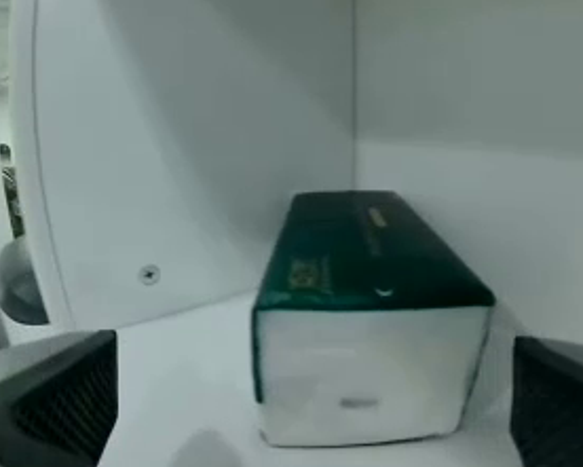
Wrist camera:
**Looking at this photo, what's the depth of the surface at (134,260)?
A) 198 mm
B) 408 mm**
A

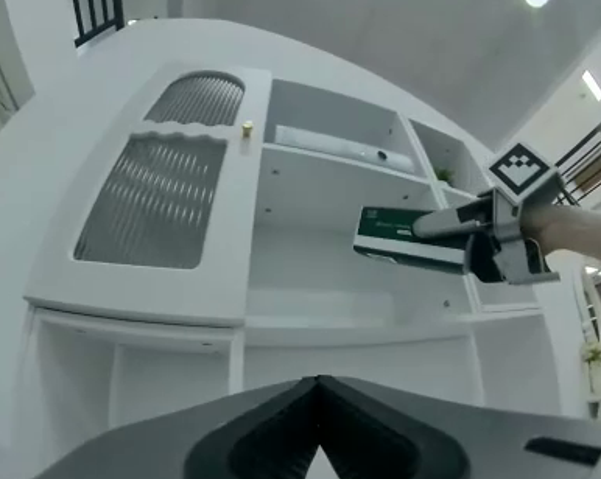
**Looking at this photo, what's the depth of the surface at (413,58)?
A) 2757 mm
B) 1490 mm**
A

